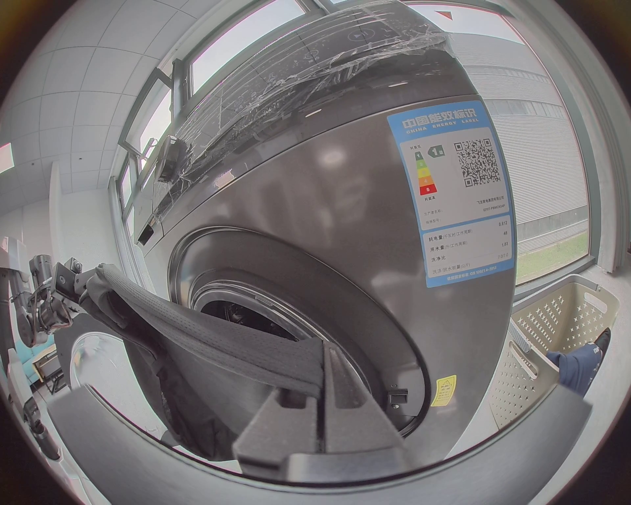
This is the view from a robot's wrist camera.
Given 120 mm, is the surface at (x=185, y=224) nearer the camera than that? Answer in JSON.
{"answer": false}
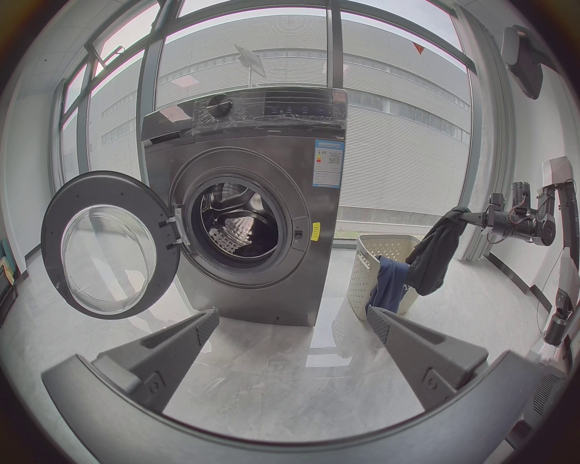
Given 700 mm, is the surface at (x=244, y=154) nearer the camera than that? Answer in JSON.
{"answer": true}
